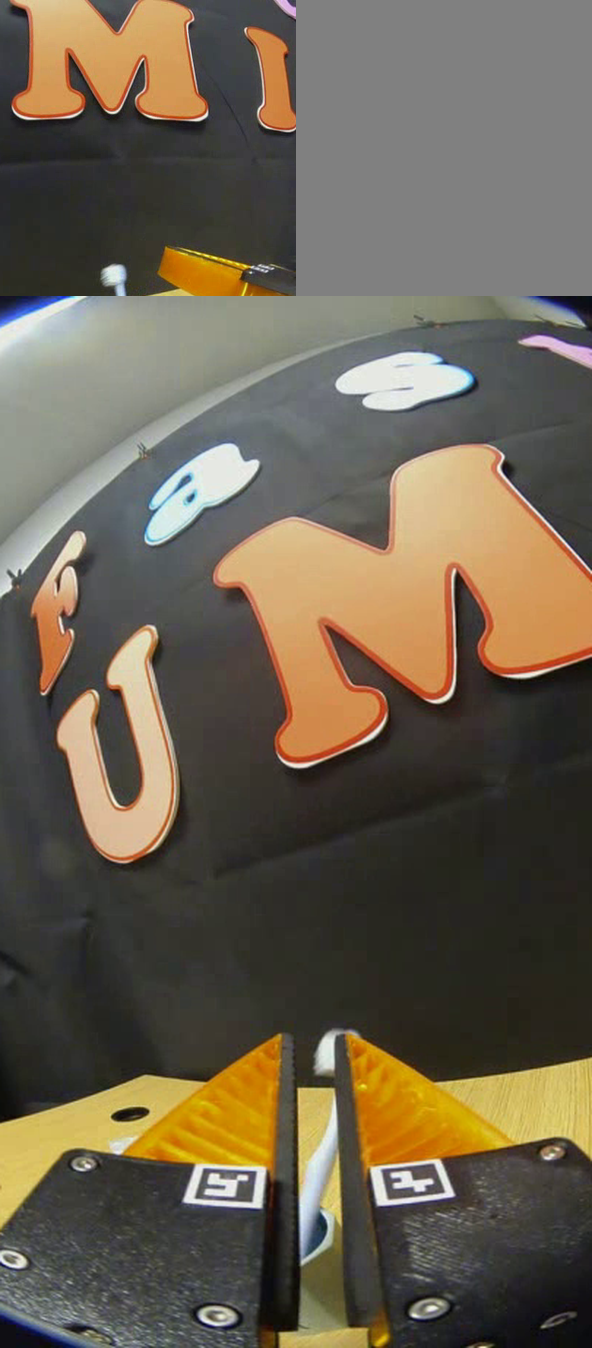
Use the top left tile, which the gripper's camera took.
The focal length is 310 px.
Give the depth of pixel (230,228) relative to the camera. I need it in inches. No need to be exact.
25
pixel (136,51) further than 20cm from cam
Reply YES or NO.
YES
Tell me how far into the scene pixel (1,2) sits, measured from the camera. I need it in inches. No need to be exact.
19
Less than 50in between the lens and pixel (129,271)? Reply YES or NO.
YES
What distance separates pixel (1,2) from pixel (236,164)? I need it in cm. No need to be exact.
61
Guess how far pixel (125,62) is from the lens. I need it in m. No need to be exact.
0.57
